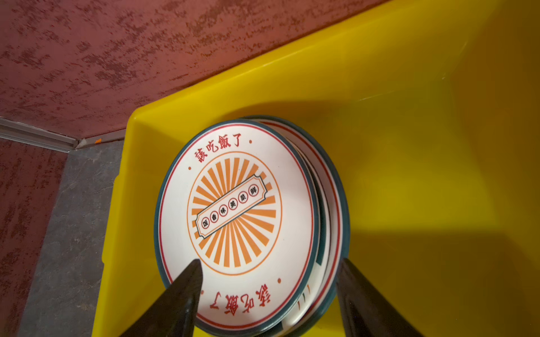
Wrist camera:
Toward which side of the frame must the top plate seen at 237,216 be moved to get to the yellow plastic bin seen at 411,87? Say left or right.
right
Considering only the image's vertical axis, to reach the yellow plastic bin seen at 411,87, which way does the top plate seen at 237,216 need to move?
up
